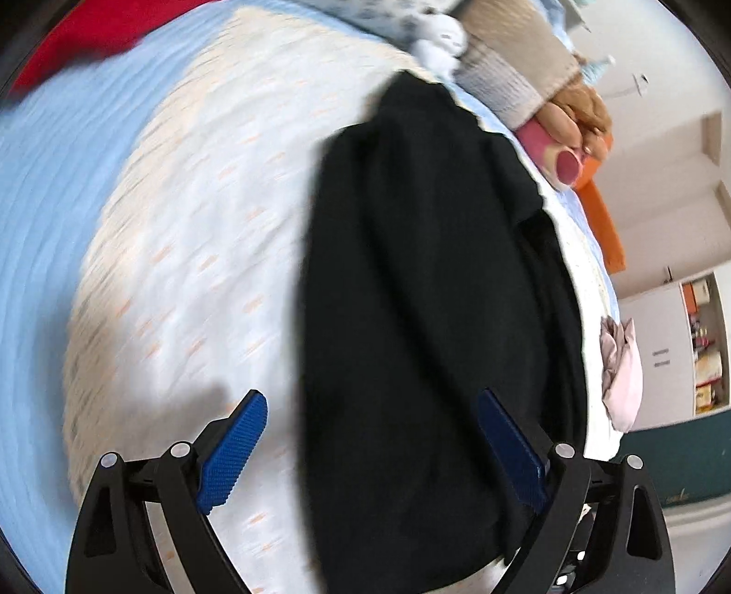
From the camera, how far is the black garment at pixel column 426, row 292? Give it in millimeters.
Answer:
It's 214 mm away.
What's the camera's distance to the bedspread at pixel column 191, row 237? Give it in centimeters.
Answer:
14.0 cm or so.
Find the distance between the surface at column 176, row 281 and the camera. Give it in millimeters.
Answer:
It's roughly 130 mm from the lens.
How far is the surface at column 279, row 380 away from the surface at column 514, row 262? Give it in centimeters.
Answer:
About 27.3 cm apart.
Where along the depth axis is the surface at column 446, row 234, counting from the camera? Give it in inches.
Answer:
It's about 9.6 in away.
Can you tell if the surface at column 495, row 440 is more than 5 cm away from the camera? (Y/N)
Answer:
Y.
